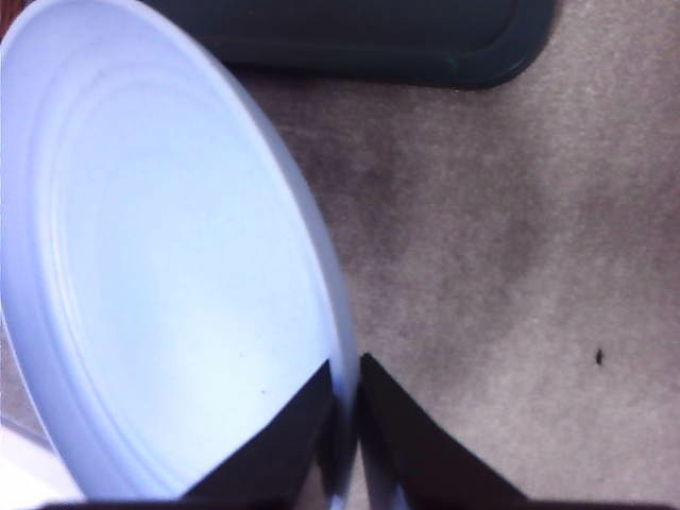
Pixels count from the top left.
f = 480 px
From the viewpoint of this photo, point <136, 177> is 16.3 cm away.
From the viewpoint of this photo, point <307, 472> is 7.1 cm away.
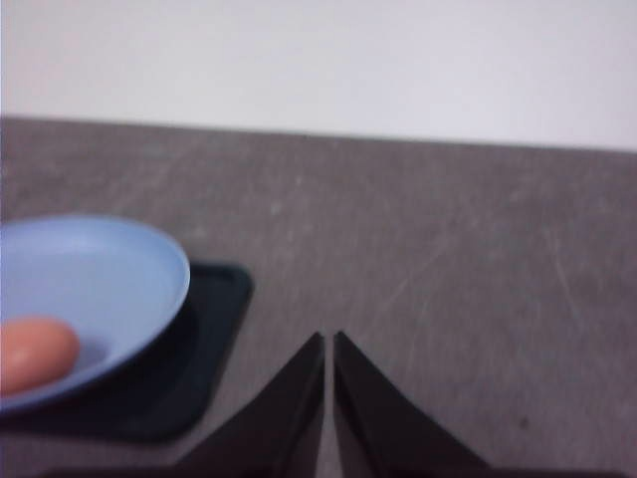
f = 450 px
From the viewpoint of this photo, point <416, 109> is 70.3 cm away.
From the viewpoint of this photo, point <254, 443> is 7.1 cm away.
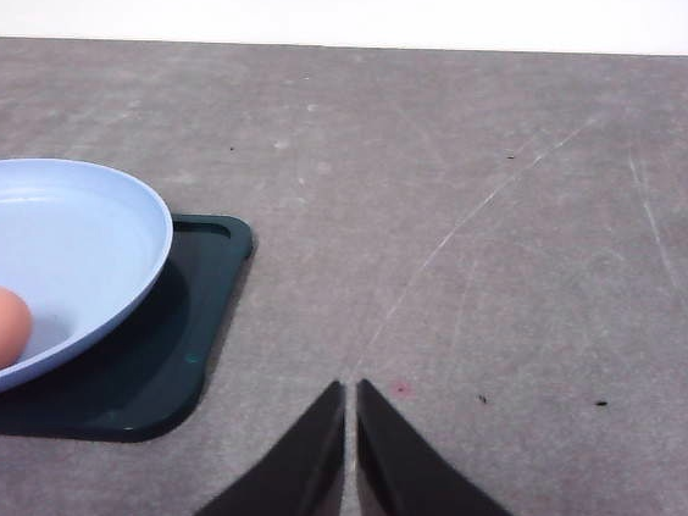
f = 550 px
From the viewpoint of this photo, point <28, 16> is 68.8 cm away.
From the viewpoint of this photo, point <676, 121> is 51.3 cm away.
